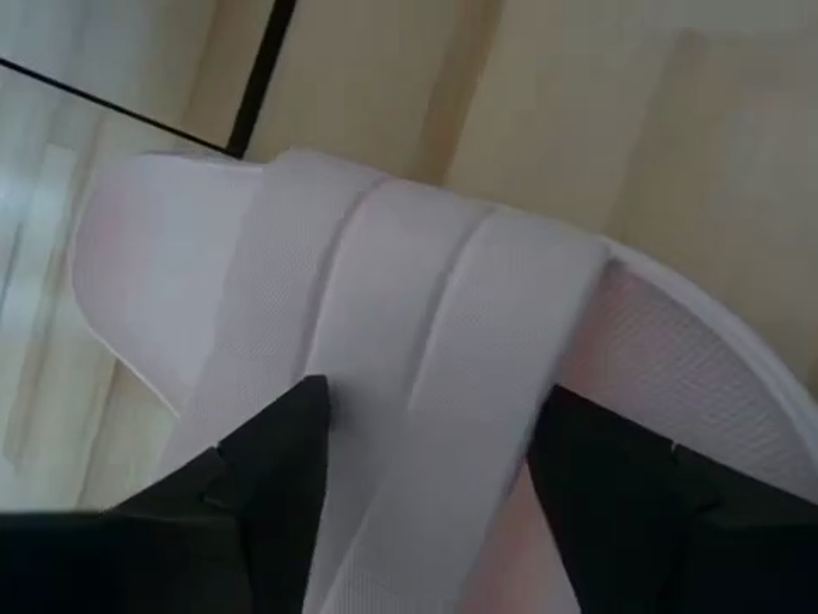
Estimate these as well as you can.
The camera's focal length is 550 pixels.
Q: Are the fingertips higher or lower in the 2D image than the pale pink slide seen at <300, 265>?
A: lower
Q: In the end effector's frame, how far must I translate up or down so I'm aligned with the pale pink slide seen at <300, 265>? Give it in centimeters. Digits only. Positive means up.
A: 2.5
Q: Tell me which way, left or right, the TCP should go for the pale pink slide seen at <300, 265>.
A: left
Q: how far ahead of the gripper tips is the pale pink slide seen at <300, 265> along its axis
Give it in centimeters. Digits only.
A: 1.4
